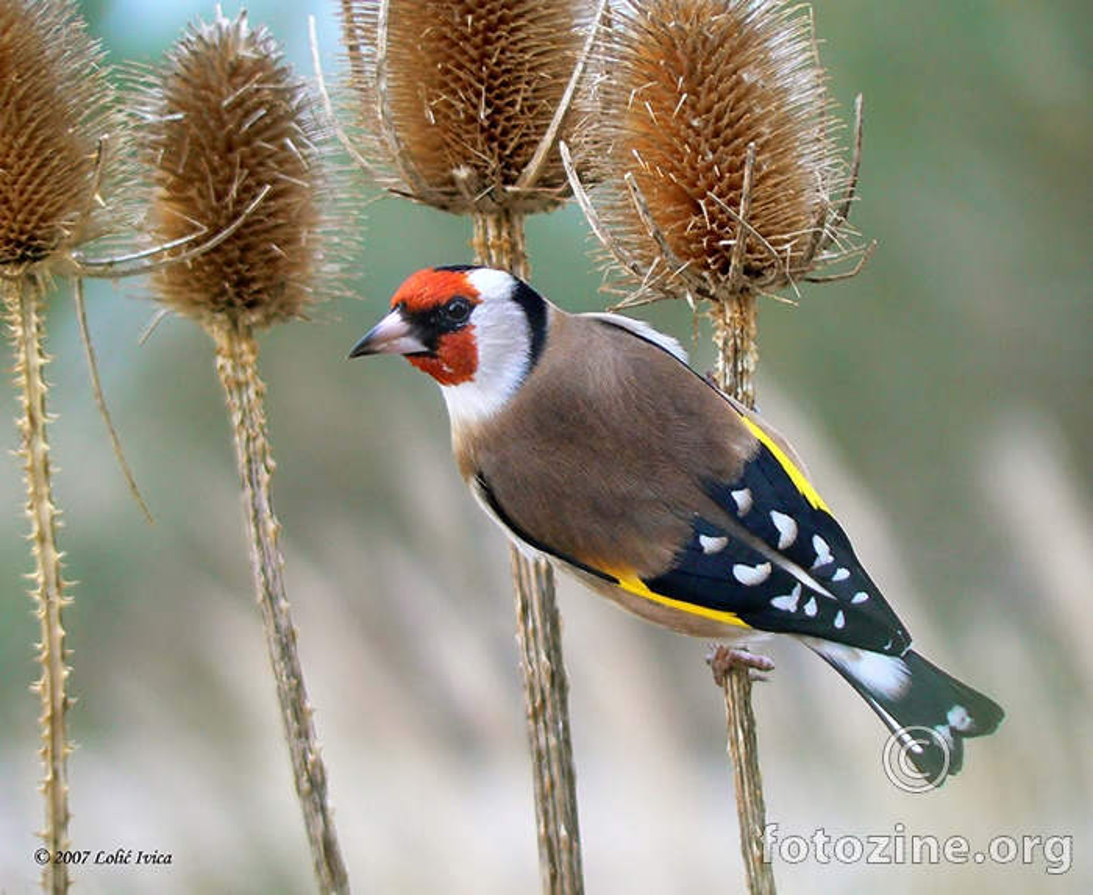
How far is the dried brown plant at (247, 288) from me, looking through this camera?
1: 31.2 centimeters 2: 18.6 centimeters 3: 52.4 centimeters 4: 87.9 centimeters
1
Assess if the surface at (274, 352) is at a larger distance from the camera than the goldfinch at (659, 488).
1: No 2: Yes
2
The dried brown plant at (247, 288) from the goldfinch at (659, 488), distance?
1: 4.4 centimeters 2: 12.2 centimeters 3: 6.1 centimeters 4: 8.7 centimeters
4
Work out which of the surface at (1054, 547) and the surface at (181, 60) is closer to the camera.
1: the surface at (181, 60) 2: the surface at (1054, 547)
1
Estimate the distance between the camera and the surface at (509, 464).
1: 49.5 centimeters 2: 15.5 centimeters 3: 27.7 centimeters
3
